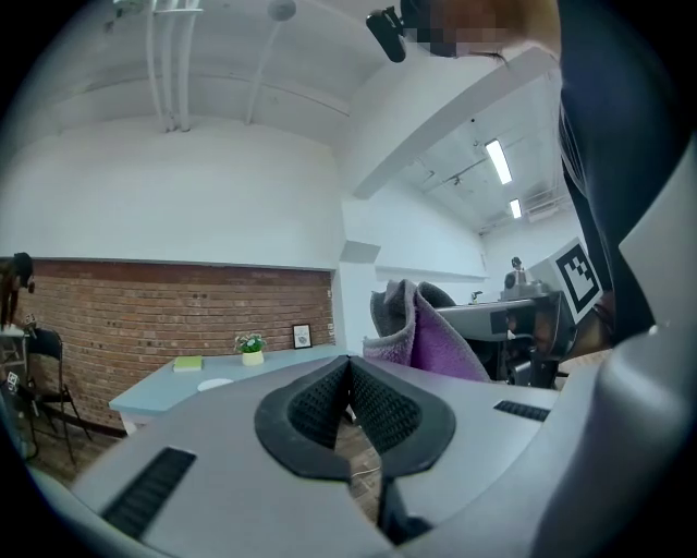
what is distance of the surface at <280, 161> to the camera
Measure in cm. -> Approx. 144.4 centimeters.
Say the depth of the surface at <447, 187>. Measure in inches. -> Approx. 112.1 inches.
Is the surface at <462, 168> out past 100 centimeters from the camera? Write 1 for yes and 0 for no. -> 1
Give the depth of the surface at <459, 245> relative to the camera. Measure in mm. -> Approx. 3427 millimeters.
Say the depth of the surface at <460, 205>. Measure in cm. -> Approx. 341.5 centimeters.
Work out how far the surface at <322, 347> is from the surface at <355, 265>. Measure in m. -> Approx. 0.795 meters.
